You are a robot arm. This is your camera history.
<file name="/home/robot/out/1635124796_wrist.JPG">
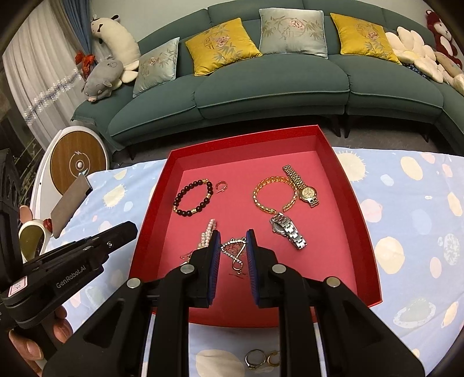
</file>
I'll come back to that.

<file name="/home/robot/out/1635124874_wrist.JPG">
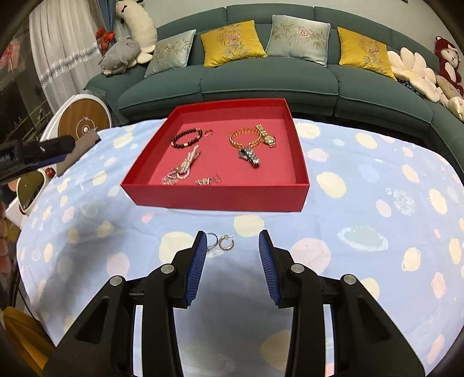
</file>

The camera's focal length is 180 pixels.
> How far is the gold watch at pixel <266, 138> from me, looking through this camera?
30.6 cm
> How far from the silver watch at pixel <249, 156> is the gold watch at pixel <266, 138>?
6.8 cm
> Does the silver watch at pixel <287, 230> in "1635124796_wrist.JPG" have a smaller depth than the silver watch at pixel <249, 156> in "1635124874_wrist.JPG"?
yes
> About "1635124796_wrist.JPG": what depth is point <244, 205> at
23.8 cm
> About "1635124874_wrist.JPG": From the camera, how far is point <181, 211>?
23.2 cm
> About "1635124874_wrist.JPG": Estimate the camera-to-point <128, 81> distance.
104.7 cm
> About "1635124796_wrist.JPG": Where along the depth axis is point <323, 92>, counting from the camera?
58.8 cm
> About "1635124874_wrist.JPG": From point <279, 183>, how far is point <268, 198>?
6.0 cm
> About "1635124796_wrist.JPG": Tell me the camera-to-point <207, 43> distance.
84.1 cm
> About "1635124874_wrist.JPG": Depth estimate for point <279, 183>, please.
24.3 cm
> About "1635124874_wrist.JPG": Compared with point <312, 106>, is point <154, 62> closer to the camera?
no
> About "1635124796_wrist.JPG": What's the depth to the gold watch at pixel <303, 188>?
22.0 cm
